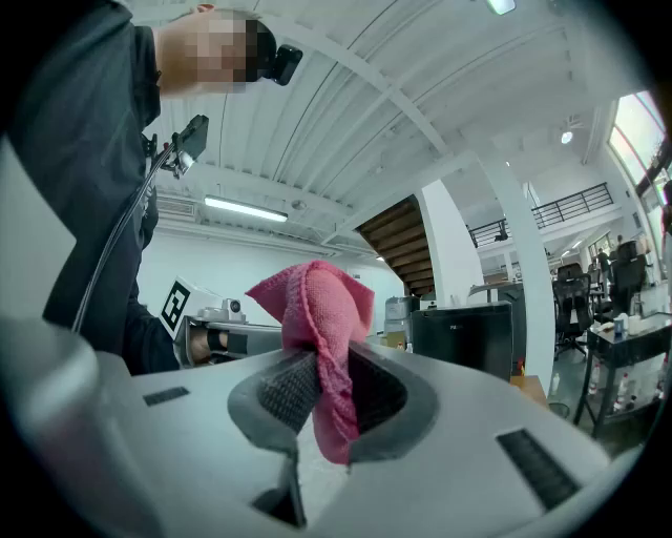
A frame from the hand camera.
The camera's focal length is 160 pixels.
Question: I need to know which of the spot at (x=463, y=146) and the spot at (x=305, y=197) is farther from the camera.
Answer: That would be the spot at (x=305, y=197).

Question: Work out how far the spot at (x=319, y=154) is from the spot at (x=323, y=169). (in feet)
Answer: 0.8 feet

Question: For my depth test, please say which of the spot at (x=319, y=154) and the spot at (x=462, y=313) is the farther object.
Answer: The spot at (x=319, y=154).

Question: is the camera less than 6 feet away from the spot at (x=202, y=254)
Answer: no

Question: The spot at (x=305, y=197) and the spot at (x=463, y=146): distance? (in feet)
Answer: Best guess: 6.9 feet.

Question: What distance separates the spot at (x=284, y=259) from the spot at (x=462, y=313)? (in feet)
Answer: Looks like 11.3 feet.

